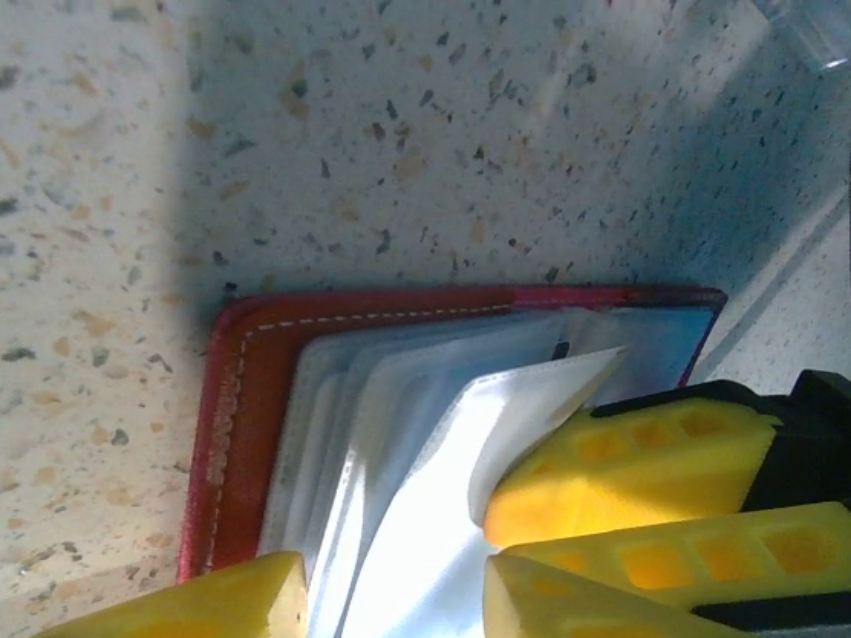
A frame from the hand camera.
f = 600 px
how far away is the red card holder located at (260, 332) from the camera in this shot
A: 157 millimeters
B: 77 millimeters
B

Would lining up on the red card holder mean heading right?
A: Yes
B: No
B

From the wrist camera's point of view, how high or low is the red card holder relative to the gripper's aim?
A: 42 millimeters down
B: 42 millimeters up
B

